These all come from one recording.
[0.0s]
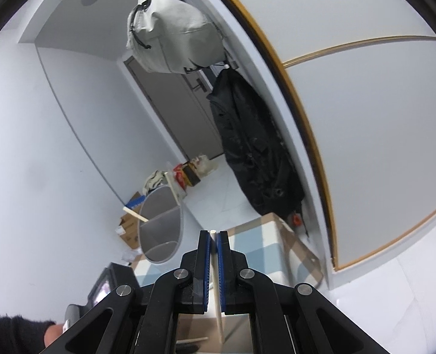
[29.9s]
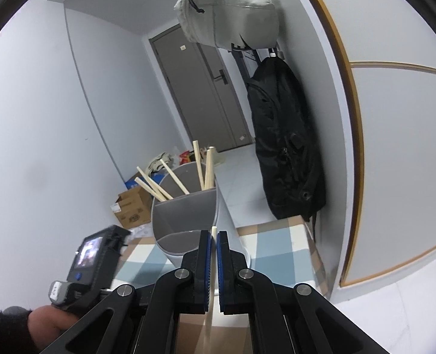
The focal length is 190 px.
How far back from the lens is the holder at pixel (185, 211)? Judging by eye, the holder at pixel (185, 211) is 25.9 cm from the camera.
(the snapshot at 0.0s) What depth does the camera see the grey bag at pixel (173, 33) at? In camera coordinates, the grey bag at pixel (173, 33) has a depth of 31.0 cm.
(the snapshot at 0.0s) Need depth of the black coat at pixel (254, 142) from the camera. The black coat at pixel (254, 142) is at a depth of 43.1 cm.
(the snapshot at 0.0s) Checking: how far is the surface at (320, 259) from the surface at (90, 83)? A straight line from the surface at (320, 259) to the surface at (90, 83) would be 240.8 cm long.
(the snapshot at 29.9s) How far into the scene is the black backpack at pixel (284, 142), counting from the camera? Seen from the camera, the black backpack at pixel (284, 142) lies at a depth of 38.4 cm.
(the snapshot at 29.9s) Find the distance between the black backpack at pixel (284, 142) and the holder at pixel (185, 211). In the real scene, the black backpack at pixel (284, 142) and the holder at pixel (185, 211) are separated by 26.2 cm, point to point.
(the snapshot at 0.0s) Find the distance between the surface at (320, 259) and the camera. The surface at (320, 259) lies at roughly 52.8 cm from the camera.
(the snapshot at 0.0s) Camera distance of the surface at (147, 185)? From the lens, the surface at (147, 185) is about 157.5 cm away.
